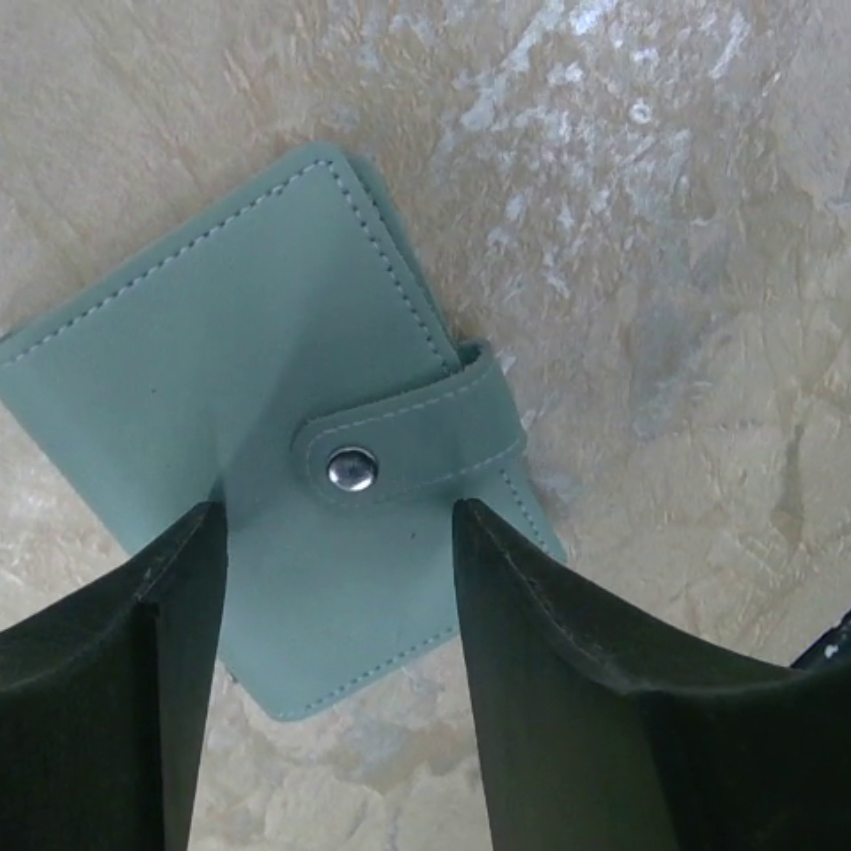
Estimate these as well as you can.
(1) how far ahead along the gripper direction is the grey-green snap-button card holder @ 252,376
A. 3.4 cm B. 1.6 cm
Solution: B
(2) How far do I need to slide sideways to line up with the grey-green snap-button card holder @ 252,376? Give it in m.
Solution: 0.016 m left.
